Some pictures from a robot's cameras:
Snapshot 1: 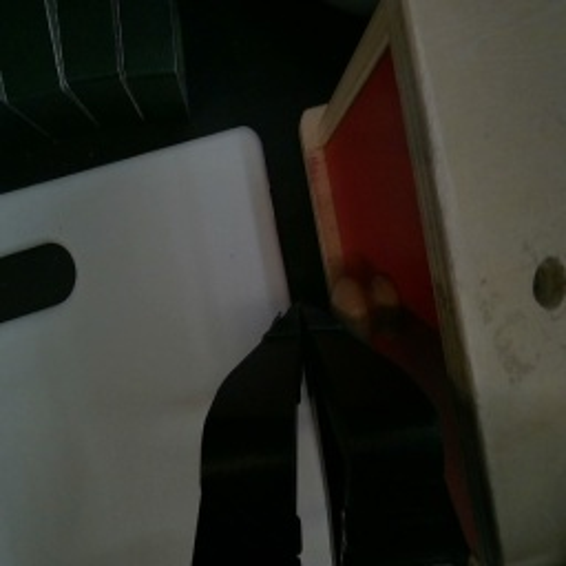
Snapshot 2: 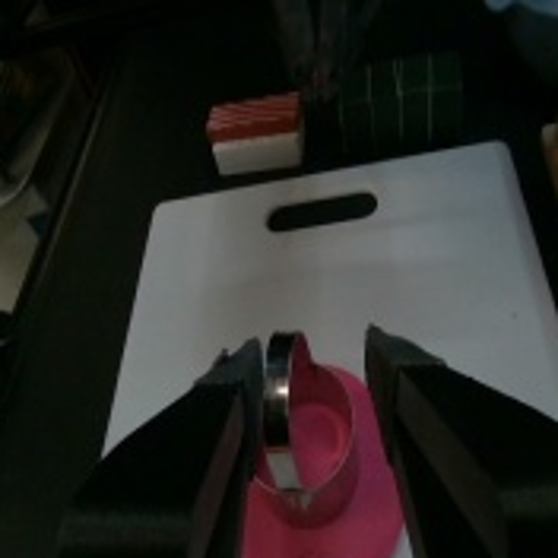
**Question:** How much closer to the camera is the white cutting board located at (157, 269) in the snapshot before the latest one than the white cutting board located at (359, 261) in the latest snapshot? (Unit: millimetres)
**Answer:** 153

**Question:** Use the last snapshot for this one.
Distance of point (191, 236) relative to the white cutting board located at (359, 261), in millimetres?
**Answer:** 134

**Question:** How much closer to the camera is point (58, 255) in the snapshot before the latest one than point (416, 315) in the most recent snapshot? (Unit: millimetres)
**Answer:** 127

